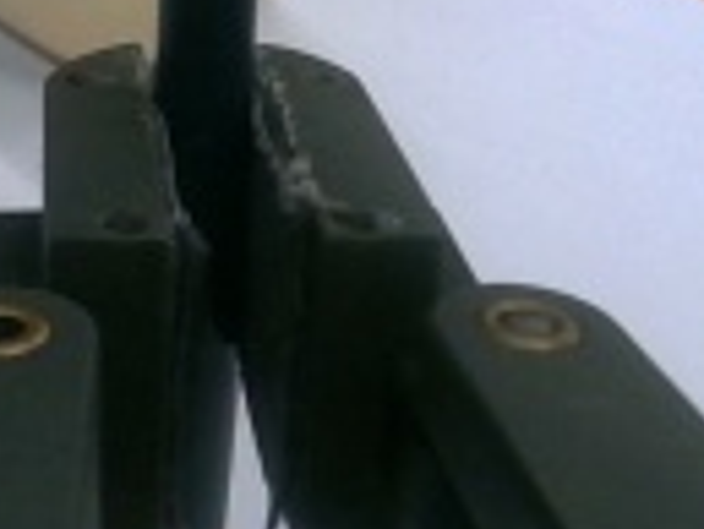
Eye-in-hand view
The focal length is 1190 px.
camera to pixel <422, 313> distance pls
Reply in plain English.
Its depth is about 8.3 cm.
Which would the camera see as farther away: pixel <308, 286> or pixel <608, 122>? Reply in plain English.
Pixel <608, 122> is the more distant one.
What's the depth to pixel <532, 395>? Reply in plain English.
Its depth is about 7.3 cm.
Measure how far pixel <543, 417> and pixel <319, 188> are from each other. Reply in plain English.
Roughly 2.5 cm in a straight line.
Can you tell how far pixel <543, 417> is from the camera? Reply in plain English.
Roughly 7.0 cm from the viewpoint.
